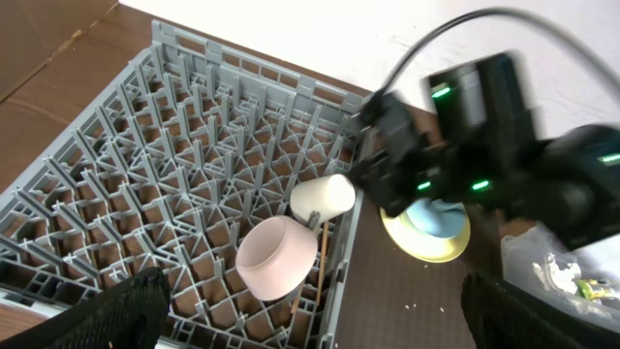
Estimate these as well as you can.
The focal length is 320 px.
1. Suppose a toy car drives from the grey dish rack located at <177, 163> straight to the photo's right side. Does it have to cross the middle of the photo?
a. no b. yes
b
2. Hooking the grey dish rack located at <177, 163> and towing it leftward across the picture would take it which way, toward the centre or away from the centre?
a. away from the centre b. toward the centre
a
